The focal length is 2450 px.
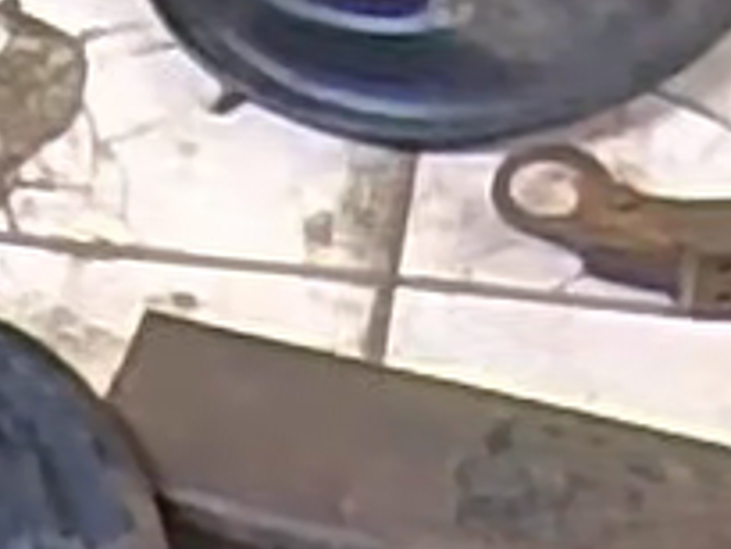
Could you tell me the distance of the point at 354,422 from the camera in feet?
2.15

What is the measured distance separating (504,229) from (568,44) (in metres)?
0.07

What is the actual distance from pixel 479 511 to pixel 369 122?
0.31m

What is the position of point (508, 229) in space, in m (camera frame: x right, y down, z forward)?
(0.053, -0.017, 0.907)

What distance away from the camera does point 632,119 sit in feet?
3.04

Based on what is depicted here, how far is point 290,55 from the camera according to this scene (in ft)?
3.04

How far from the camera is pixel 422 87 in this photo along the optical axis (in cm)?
92.1

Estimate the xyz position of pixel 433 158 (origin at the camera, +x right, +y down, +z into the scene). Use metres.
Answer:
(0.026, -0.044, 0.924)

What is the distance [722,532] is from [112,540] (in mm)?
158

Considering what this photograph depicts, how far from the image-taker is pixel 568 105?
915mm

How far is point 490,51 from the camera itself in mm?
917

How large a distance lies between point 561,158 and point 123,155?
0.17 m

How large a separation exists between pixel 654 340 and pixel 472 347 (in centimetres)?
6.8

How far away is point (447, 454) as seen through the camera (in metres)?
0.65

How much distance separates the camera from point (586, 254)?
87.0 centimetres

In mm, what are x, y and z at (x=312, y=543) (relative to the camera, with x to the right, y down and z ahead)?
(-14, 70, 640)

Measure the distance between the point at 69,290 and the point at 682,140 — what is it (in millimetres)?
238

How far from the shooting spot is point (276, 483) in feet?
2.10
